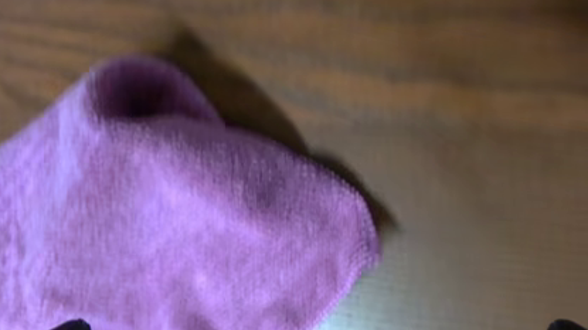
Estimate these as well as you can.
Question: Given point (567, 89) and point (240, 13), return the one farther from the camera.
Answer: Point (240, 13)

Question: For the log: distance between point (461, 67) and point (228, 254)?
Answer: 130 millimeters

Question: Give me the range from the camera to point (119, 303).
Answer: 236 millimeters

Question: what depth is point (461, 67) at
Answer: 193 millimeters

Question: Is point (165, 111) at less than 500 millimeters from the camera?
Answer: Yes

